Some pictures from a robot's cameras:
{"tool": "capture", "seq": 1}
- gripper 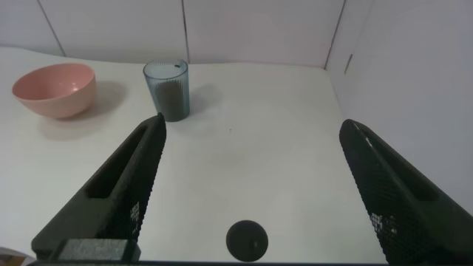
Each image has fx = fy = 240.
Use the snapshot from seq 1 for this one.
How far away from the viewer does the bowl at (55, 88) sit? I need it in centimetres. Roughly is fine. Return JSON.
{"result_cm": 54}

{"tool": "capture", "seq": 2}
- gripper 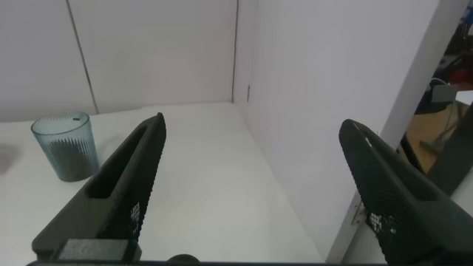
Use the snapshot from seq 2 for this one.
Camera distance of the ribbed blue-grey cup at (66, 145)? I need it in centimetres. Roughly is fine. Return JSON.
{"result_cm": 41}

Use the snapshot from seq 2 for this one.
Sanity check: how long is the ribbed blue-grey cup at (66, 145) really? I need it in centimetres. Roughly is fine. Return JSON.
{"result_cm": 13}

